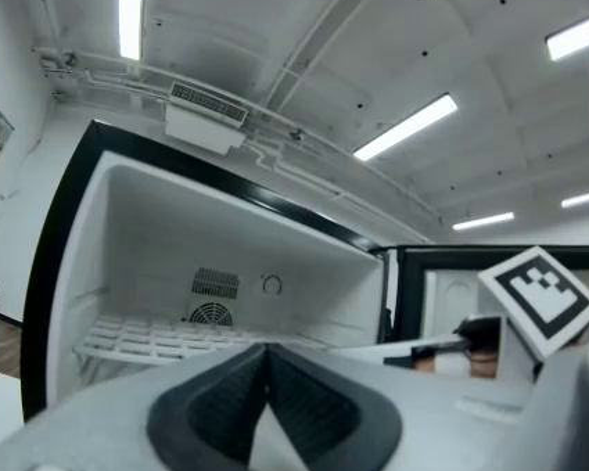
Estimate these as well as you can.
the spot at pixel (61, 236) range from camera (metres) ... 0.08
the spot at pixel (446, 256) distance to camera (metres) ... 0.27
depth of the spot at pixel (318, 99) (metres) ... 2.52
camera proximity the spot at pixel (323, 173) vs the spot at pixel (298, 172) ... spot at pixel (298, 172)
camera depth of the spot at pixel (437, 280) (metres) ... 0.27
camera depth of the spot at pixel (164, 79) (metres) ... 1.85
